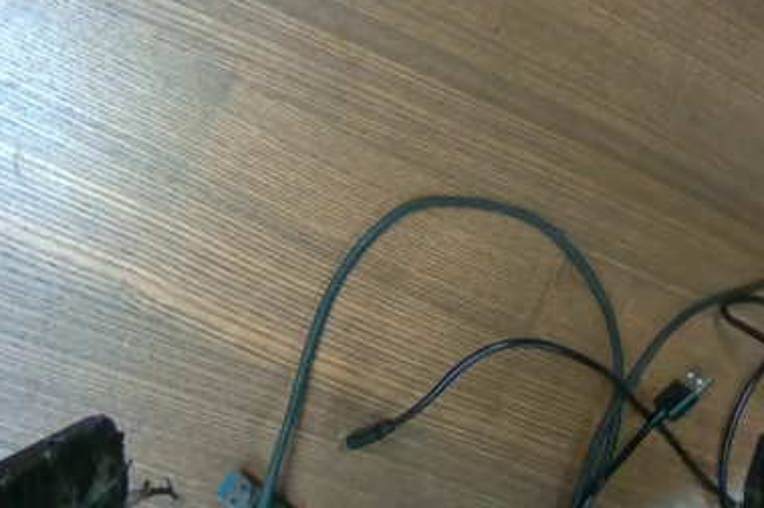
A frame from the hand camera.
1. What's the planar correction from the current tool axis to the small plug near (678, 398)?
113 millimeters right, then 140 millimeters down
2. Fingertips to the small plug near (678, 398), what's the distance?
252 millimeters
